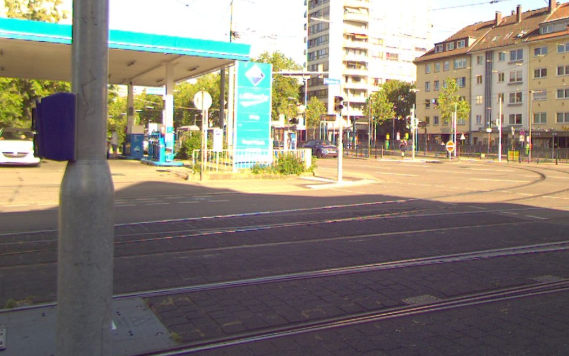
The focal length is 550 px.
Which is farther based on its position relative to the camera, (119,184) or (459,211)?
(119,184)

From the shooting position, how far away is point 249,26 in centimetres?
3021

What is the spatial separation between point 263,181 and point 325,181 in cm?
197

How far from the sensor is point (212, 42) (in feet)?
76.7

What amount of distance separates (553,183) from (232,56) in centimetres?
1417

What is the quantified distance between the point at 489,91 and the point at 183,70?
56.3 m

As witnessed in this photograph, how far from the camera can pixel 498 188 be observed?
48.0 feet

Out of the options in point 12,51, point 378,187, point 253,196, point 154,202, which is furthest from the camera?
point 12,51

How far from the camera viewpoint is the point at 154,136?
86.6 feet

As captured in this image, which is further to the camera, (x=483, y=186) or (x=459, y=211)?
(x=483, y=186)

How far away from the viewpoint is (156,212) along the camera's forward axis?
1006 centimetres

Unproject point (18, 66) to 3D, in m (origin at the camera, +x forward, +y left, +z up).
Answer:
(31.47, 14.56, 5.91)

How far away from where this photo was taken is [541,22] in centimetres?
6771

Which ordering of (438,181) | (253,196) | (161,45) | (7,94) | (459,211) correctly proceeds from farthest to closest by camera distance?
(7,94) → (161,45) → (438,181) → (253,196) → (459,211)

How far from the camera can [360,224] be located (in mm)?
8656

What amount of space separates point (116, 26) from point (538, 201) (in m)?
16.7

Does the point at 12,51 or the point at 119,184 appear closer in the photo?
the point at 119,184

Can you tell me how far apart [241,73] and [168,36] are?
4.75 meters

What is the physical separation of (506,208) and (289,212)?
4257mm

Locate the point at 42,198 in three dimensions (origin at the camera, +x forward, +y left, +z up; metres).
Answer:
(13.42, 5.57, -0.42)

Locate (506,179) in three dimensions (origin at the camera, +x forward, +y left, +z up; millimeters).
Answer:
(17977, -7393, -67)

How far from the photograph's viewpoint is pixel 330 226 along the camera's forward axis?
8.31 metres

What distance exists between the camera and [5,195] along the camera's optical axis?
1365cm
